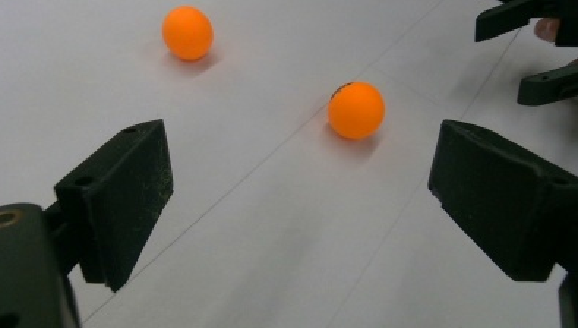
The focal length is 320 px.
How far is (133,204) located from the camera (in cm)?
7.7

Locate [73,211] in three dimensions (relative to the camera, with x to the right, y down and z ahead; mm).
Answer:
(-44, 10, 64)

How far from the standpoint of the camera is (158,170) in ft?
0.297

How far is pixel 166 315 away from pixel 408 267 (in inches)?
5.35

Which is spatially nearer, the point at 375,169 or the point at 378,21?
the point at 375,169

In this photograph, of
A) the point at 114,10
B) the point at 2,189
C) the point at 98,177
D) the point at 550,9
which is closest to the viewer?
the point at 98,177

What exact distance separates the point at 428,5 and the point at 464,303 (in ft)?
1.144

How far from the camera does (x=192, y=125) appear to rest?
225 millimetres

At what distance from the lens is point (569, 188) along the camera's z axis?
6.3cm

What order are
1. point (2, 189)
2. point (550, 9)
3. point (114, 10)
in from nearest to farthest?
point (2, 189) → point (550, 9) → point (114, 10)

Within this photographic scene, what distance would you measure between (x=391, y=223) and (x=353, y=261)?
0.126 ft

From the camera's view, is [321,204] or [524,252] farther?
[321,204]

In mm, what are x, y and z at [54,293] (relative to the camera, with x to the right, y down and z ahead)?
(-35, 19, 46)

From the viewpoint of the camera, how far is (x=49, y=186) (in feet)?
0.600

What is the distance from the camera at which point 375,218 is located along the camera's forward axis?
20.4 centimetres

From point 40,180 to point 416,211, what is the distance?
0.772 ft

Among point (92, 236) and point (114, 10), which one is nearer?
point (92, 236)

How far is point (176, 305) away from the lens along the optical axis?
15.7 cm

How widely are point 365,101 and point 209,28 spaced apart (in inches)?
5.43

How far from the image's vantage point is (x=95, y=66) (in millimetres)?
246

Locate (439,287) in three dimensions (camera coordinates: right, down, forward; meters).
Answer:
(0.086, 0.071, 0.183)

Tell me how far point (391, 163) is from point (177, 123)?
0.513 ft

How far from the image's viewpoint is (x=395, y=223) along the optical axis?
204 mm
